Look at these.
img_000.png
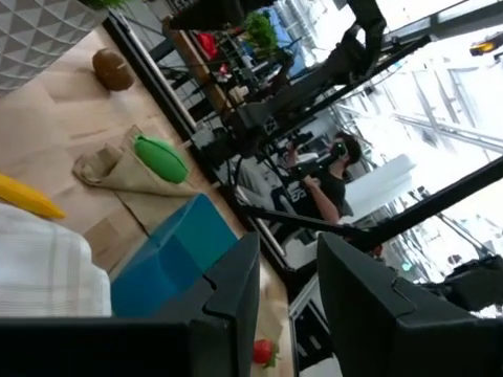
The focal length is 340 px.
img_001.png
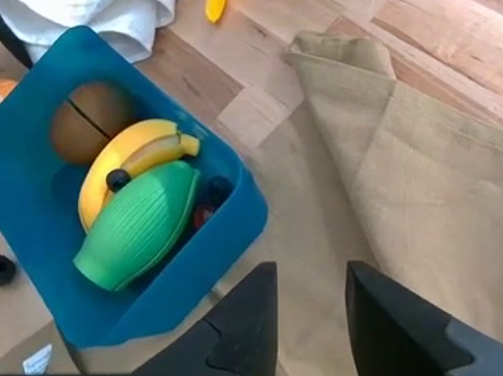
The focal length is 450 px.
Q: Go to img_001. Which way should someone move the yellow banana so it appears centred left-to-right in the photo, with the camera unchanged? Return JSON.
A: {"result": "right"}
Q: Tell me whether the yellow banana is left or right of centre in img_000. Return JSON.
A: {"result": "left"}
